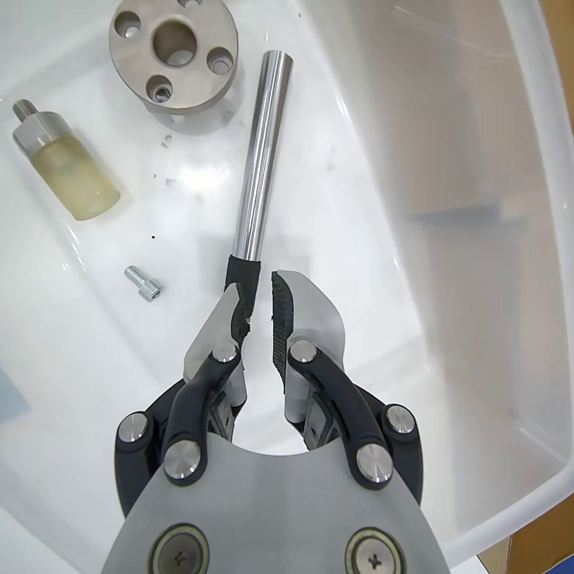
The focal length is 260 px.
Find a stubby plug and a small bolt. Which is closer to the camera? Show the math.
Stubby plug: pixel (65, 164), depth ≈ 12.3 cm
Small bolt: pixel (143, 283), depth ≈ 15.3 cm
Comparison: 12.3 < 15.3
Answer: stubby plug
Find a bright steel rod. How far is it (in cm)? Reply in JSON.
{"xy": [260, 153], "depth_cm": 13.6}
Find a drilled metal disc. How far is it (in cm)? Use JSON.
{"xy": [173, 56], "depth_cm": 12.5}
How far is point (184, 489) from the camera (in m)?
0.053
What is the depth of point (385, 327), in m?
0.186
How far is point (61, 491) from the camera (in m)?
0.176
